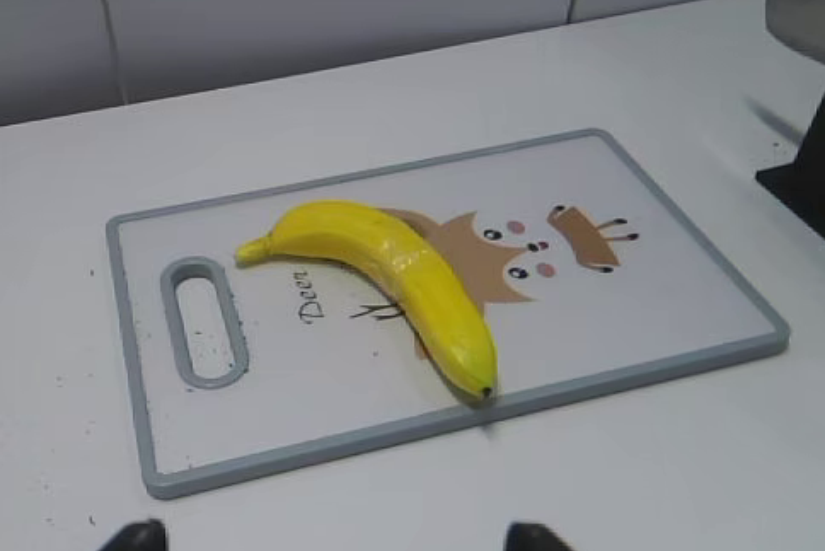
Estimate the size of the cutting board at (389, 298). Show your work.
Actual size ≈ 35.8 cm
Endpoints: (126, 361), (693, 226)
Size in the image = √((693 − 126)² + (361 − 226)²) = 583 px
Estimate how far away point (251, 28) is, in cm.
68.1
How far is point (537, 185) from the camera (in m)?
0.564
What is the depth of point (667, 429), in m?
0.430
